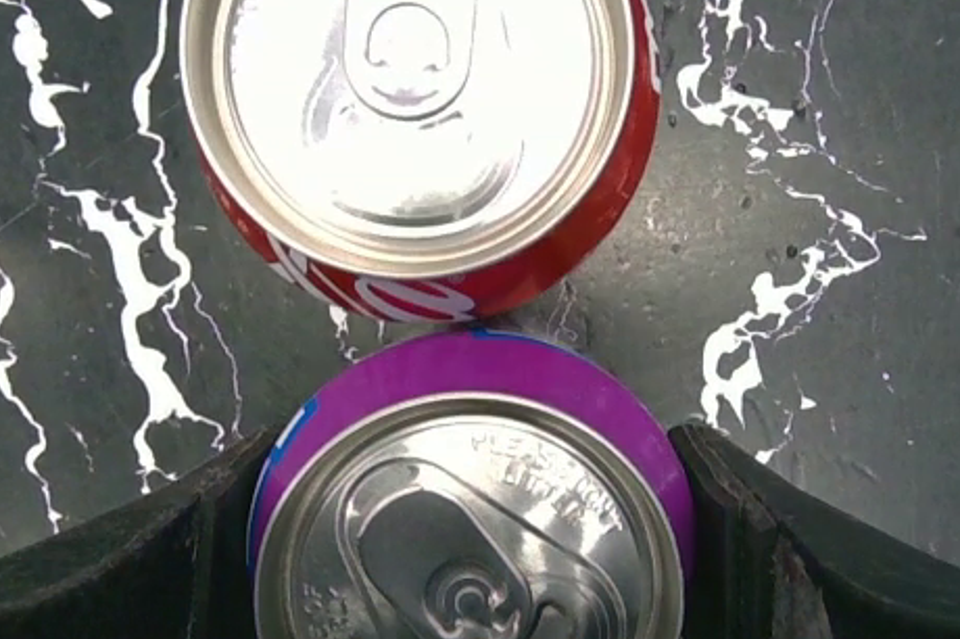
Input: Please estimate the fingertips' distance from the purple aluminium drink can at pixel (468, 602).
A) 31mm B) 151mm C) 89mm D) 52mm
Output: D
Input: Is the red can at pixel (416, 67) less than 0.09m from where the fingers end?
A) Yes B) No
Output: A
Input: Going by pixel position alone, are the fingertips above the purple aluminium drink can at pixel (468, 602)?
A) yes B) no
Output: A
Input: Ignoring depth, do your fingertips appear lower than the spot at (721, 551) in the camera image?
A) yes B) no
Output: B
